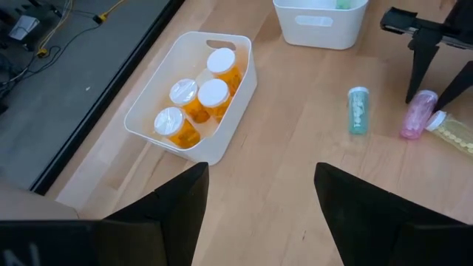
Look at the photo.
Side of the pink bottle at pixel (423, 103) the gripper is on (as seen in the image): left
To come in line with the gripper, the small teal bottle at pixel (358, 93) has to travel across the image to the left.
